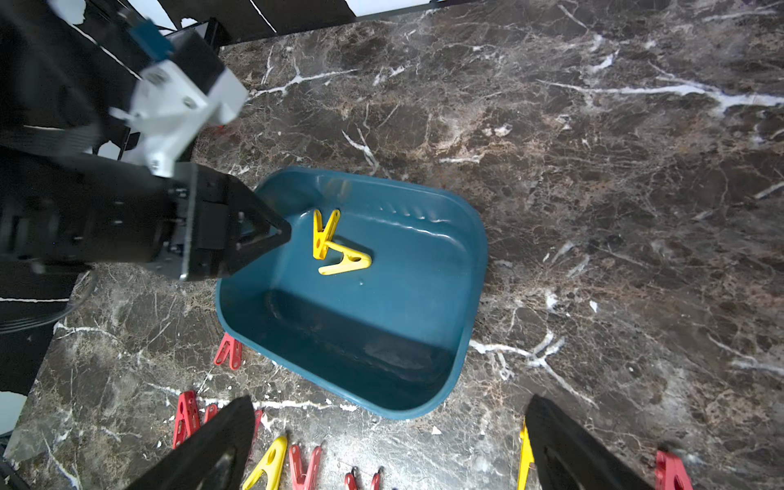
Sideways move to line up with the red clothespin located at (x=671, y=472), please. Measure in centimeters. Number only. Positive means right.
18.5

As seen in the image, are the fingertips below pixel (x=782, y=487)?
no

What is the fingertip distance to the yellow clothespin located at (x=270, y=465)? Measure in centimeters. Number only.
24.8

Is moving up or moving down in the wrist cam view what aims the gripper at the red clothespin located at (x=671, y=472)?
down

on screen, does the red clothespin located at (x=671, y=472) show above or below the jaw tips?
below

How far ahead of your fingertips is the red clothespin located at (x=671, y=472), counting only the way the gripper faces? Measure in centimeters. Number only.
4.0

